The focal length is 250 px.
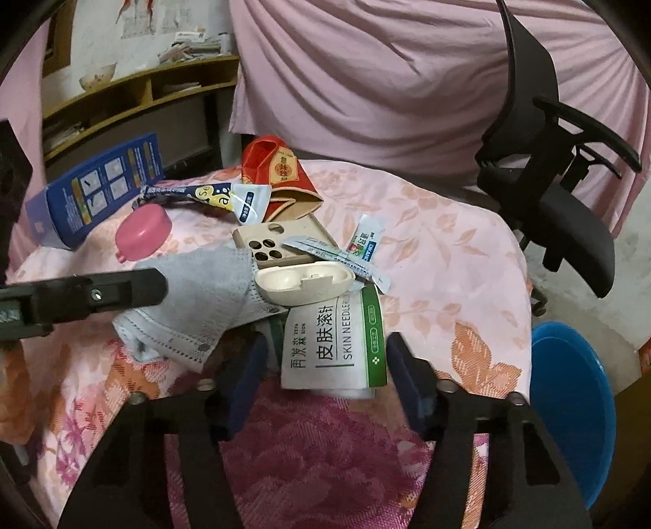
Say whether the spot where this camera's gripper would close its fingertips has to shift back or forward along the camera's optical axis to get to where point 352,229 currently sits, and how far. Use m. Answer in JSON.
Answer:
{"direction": "forward", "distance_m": 0.080}

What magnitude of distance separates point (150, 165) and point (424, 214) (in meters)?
0.347

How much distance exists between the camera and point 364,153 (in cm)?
90.7

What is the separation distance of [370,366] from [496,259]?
153 mm

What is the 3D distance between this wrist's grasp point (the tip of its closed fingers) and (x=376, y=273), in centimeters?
6.9

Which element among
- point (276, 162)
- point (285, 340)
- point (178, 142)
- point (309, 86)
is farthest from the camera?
point (178, 142)

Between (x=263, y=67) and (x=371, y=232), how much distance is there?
1.057 m

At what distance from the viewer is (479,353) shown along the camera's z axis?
4.90 inches

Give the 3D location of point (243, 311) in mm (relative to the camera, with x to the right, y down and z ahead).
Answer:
(-39, 20, 118)

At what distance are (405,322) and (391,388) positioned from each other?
4.6 cm

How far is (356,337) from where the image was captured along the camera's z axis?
0.115 m

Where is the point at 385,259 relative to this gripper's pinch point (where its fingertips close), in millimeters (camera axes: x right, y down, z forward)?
(47, -45, 59)

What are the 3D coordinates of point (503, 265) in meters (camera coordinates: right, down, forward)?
(0.152, -0.005, 0.172)

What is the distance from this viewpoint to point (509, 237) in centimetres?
20.2

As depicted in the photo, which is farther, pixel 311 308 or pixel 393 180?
pixel 393 180

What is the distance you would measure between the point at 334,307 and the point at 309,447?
7.0cm

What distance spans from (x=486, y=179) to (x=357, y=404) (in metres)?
0.568

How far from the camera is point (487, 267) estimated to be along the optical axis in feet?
0.560

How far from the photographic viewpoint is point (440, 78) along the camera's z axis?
0.590m

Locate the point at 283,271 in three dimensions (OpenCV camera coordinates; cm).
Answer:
(-2.1, 0.0, 13.0)

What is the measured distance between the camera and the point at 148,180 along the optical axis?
0.869ft

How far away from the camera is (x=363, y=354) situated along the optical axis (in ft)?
0.358

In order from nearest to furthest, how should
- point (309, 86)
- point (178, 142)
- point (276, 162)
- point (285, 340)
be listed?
point (285, 340), point (276, 162), point (309, 86), point (178, 142)

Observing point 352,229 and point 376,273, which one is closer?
point 376,273

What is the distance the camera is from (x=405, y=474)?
8.1 centimetres

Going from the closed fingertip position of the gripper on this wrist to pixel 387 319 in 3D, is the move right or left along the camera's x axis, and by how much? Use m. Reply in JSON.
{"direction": "right", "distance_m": 0.039}

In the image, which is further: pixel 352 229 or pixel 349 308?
pixel 352 229
